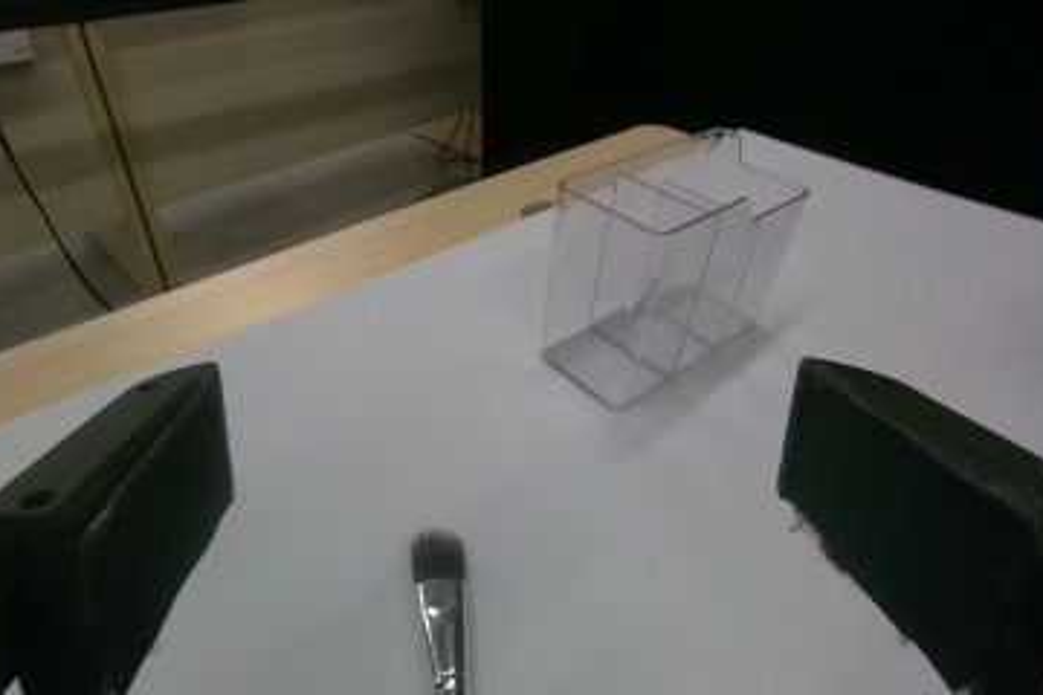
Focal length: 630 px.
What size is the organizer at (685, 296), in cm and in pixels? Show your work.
True span ≈ 14.7 cm
Edge pixels: (544, 324), (781, 178)
Apparent span = √((781 - 544)² + (324 - 178)²) = 278 px
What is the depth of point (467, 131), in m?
1.83
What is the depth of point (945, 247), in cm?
43.6
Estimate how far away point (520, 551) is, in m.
0.25
